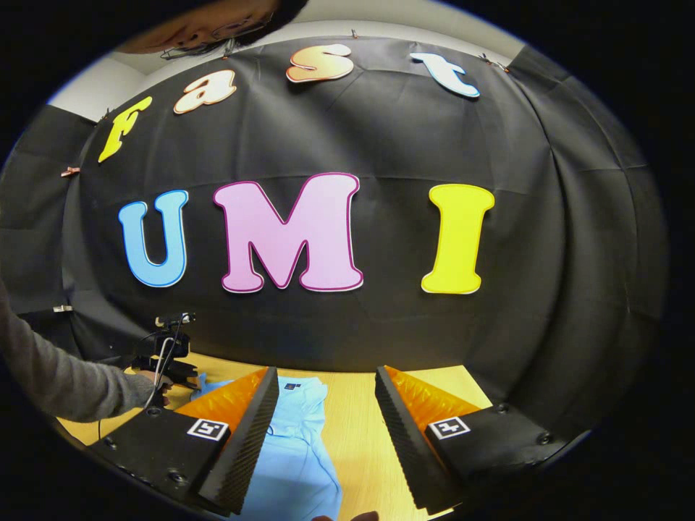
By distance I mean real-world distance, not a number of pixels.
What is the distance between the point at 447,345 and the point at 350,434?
38.2 centimetres

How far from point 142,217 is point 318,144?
0.541 metres

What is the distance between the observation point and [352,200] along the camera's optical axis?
473 mm

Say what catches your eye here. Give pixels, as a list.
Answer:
- grey knit sleeve (56, 376)

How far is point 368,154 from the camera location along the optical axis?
17.86 inches

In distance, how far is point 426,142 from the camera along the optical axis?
446 millimetres

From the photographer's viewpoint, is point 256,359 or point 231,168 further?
point 256,359

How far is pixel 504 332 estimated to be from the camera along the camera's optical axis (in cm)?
55.6

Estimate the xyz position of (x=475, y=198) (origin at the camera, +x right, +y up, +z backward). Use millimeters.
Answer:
(300, 163, -464)

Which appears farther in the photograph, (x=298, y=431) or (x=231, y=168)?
(x=231, y=168)

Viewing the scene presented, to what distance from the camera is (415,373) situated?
24.05 inches

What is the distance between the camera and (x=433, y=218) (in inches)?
18.93

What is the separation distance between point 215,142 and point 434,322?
764mm

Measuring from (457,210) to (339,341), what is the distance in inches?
18.42

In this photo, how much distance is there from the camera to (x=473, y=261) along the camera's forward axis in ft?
1.649

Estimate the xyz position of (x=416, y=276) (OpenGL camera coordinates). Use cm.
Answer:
(16.0, -4.0, -51.6)

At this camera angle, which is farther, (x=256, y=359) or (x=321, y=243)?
(x=256, y=359)

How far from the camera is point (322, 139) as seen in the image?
0.448 meters
